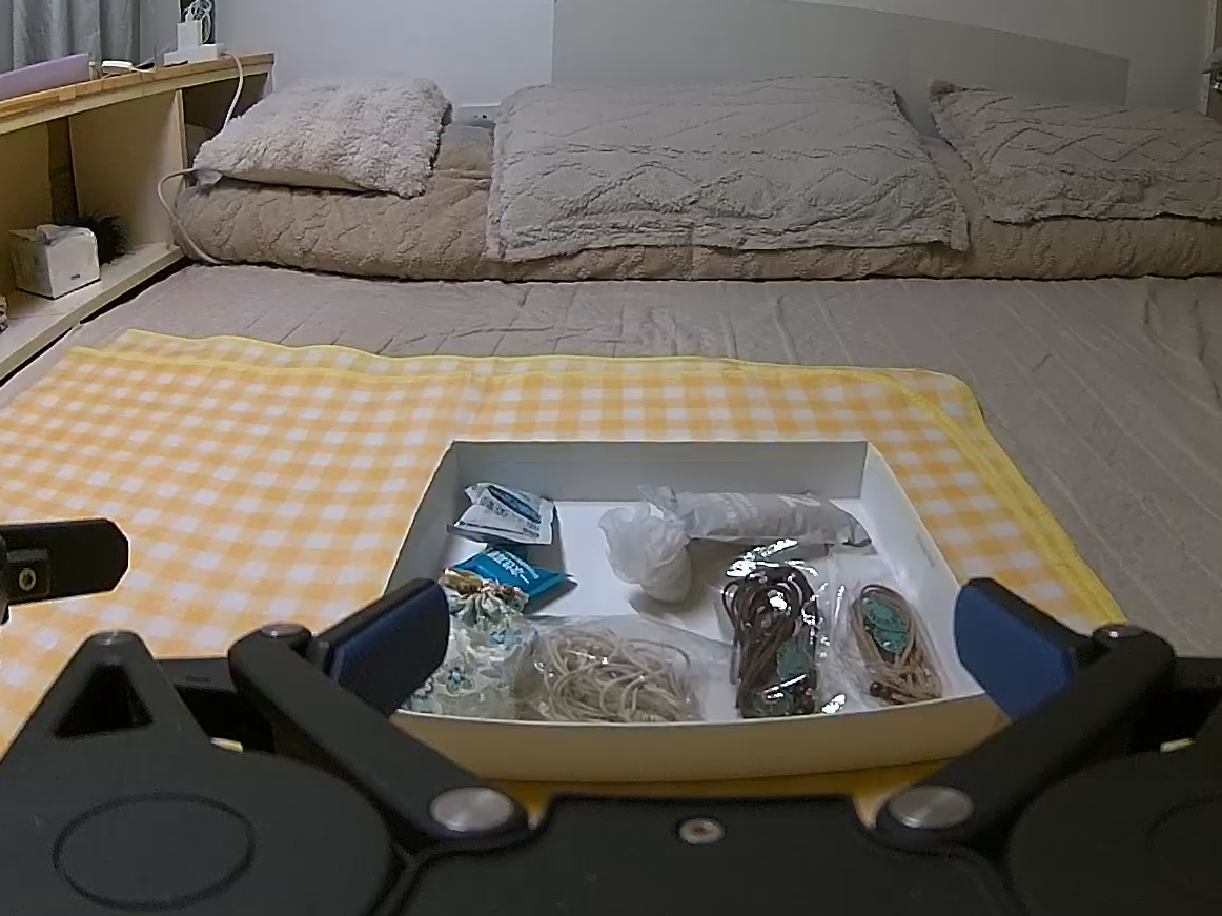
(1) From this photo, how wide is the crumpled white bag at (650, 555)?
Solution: 49 millimeters.
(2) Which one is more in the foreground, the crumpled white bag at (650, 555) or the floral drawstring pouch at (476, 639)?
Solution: The floral drawstring pouch.
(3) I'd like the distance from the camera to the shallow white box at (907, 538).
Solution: 503 millimeters.
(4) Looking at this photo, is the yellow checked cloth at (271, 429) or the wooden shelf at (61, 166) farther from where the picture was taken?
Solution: The wooden shelf.
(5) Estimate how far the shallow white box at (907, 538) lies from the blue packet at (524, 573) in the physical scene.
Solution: 249 millimeters.
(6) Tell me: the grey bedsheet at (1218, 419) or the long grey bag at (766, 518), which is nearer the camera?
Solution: The long grey bag.
